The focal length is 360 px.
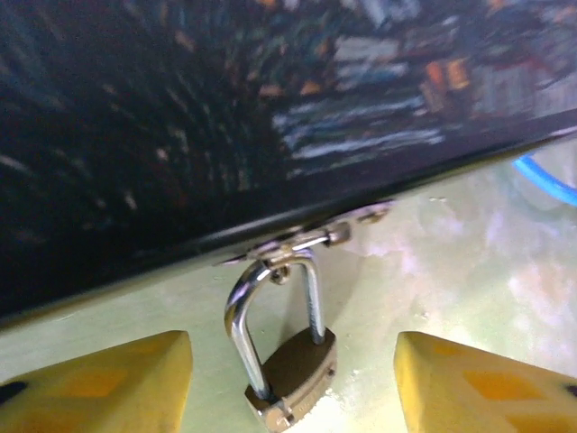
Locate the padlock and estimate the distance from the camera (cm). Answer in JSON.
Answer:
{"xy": [290, 374], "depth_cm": 9.6}

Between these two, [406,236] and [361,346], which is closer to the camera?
[361,346]

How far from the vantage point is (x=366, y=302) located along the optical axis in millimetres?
140

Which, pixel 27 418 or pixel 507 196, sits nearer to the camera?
pixel 27 418

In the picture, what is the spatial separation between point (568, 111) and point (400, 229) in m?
0.093

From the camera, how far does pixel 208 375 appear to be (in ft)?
0.361

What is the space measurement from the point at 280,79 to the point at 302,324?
0.336 ft

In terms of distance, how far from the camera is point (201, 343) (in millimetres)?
111

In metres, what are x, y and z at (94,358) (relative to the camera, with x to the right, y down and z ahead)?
(-0.041, 0.030, 0.074)

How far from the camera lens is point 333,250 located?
138 millimetres

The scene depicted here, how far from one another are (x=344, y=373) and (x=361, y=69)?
11.4cm

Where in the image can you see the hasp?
(311, 239)

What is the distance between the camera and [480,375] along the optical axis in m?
0.069

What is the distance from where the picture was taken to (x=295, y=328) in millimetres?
125

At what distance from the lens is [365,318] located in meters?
0.139

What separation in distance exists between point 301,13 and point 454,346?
0.075 m

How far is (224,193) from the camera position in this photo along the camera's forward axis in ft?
0.126

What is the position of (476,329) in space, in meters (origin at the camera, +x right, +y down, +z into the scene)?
(0.087, 0.053, 0.163)

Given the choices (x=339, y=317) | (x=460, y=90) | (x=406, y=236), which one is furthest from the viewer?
(x=406, y=236)
